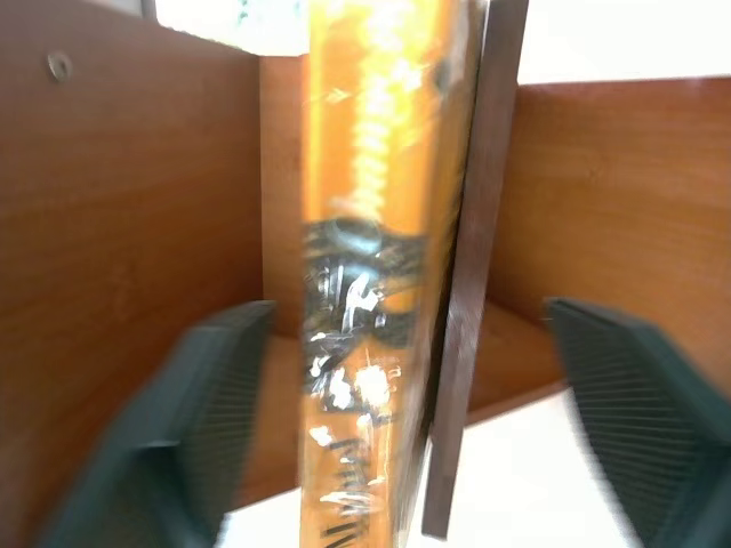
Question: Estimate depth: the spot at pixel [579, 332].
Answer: approximately 0.091 meters

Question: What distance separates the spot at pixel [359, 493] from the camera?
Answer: approximately 0.093 meters

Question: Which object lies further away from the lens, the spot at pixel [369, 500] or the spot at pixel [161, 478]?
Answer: the spot at pixel [369, 500]

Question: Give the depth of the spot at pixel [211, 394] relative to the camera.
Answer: approximately 0.068 meters

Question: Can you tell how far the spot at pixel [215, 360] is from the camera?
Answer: approximately 0.072 meters

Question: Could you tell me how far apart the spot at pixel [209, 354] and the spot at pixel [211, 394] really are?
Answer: approximately 0.007 meters

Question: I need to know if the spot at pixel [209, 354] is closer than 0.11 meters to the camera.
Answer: yes

